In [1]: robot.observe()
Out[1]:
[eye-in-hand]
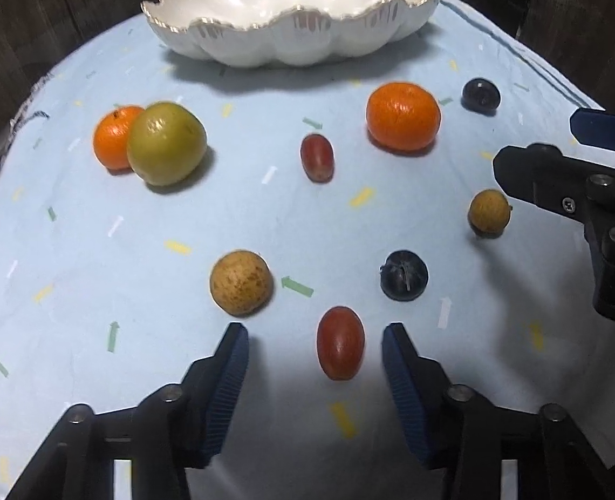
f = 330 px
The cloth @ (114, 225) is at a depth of 6.9 inches.
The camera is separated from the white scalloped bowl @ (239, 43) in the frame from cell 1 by 7.4 inches.
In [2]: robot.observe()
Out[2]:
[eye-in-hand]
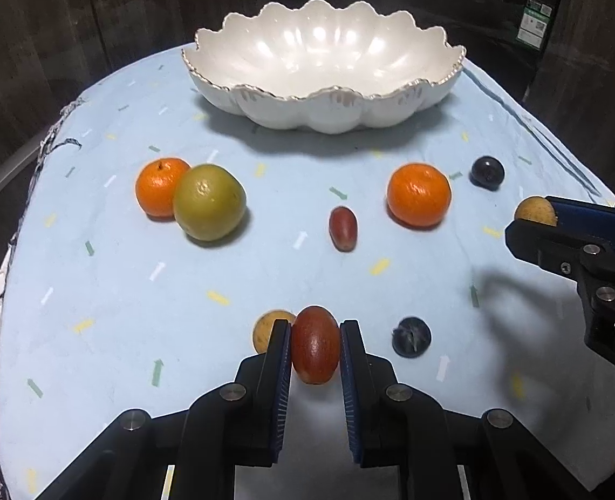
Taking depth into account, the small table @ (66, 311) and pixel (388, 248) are 8.9 inches apart.
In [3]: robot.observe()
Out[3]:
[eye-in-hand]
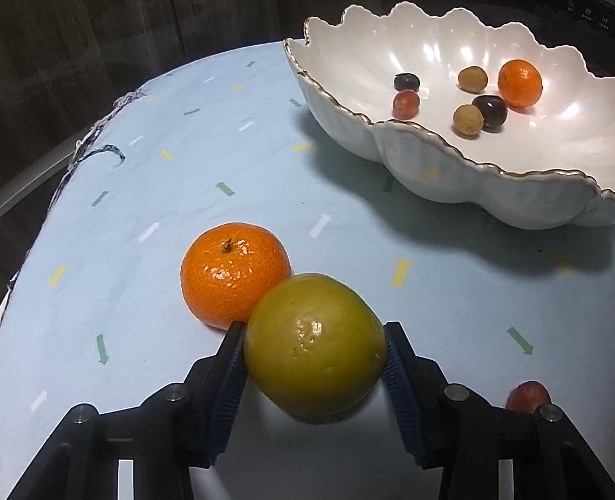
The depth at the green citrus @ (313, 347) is 3.5 inches.
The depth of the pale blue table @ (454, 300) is 5.5 inches.
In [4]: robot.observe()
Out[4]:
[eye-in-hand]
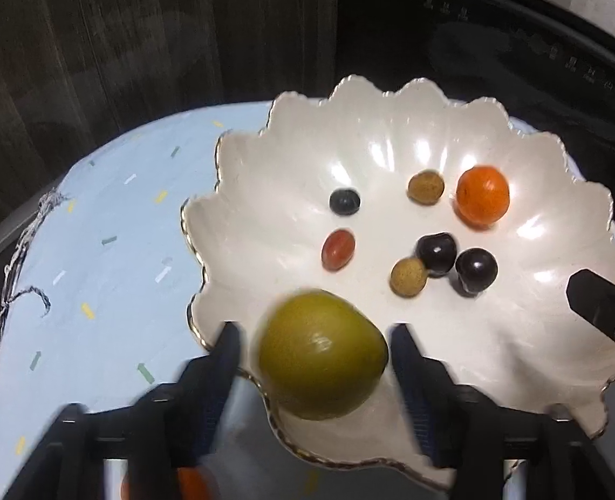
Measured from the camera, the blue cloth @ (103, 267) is 8.5 inches away.
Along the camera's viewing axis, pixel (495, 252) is 8.5 inches out.
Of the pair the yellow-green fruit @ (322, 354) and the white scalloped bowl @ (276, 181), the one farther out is the white scalloped bowl.
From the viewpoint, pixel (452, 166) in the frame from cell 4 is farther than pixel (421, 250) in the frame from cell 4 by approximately 2.0 inches.
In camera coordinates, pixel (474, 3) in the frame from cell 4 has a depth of 12.0 inches.
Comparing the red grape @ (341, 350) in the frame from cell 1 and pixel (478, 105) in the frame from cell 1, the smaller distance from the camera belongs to the red grape @ (341, 350) in the frame from cell 1.
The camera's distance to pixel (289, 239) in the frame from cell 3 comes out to 6.6 inches.
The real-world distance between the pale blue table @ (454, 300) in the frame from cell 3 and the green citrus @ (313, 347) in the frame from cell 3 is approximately 3.2 inches.
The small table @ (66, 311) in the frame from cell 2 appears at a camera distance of 7.2 inches.
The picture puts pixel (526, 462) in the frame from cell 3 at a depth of 2.1 inches.
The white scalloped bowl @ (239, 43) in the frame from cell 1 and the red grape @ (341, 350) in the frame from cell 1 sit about 7.8 inches from each other.
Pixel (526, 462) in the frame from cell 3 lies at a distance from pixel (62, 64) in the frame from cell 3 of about 21.2 inches.
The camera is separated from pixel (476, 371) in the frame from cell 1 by 4.8 inches.
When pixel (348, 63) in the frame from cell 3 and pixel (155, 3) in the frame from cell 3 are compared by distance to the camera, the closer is pixel (348, 63) in the frame from cell 3.
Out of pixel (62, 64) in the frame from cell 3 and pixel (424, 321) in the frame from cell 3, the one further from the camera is pixel (62, 64) in the frame from cell 3.
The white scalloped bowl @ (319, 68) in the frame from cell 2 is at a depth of 13.9 inches.
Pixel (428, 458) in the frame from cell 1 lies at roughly 2.5 inches from the camera.
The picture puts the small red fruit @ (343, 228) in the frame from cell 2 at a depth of 8.1 inches.
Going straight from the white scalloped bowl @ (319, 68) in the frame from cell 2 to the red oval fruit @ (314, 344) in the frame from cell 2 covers 13.7 inches.
